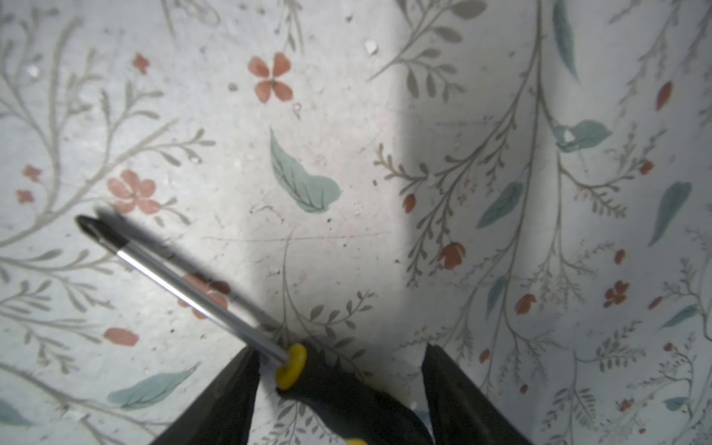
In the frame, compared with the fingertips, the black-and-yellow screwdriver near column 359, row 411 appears lower.
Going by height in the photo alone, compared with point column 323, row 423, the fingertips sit higher.
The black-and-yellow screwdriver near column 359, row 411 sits 1.9 centimetres from the gripper's fingertips.
